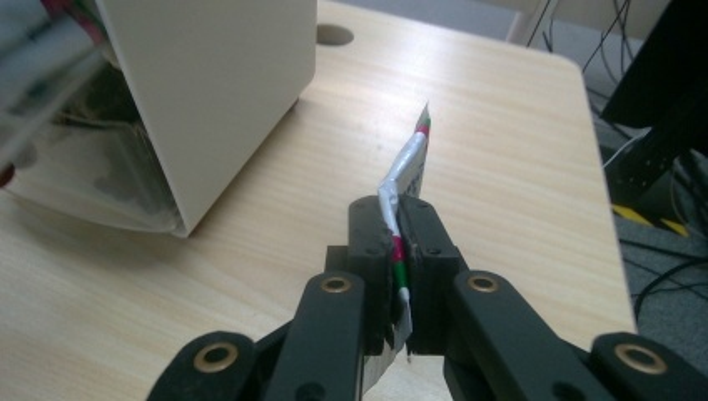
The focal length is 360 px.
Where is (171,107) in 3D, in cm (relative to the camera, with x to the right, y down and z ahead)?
(-6.4, -3.3, 12.8)

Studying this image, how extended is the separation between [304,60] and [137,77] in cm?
14.2

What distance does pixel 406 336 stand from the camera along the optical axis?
0.08 metres

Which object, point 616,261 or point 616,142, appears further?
point 616,142

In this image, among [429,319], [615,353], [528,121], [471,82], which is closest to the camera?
[615,353]

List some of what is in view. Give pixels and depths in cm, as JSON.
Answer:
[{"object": "dispenser", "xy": [217, 86], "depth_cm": 15.2}]

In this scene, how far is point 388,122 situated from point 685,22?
1166mm

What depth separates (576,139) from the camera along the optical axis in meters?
0.28

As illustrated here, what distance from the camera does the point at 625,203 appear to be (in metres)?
1.18

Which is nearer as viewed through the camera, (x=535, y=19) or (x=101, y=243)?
(x=101, y=243)

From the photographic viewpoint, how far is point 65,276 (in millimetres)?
170

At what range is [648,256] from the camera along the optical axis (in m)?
1.06

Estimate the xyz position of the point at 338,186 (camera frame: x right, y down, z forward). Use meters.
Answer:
(-0.009, -0.010, 0.225)

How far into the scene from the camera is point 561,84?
337mm

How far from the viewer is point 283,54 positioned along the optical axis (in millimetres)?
203

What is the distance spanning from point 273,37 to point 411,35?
0.23m

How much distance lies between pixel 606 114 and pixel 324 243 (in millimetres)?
1342

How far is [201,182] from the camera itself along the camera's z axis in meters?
0.16
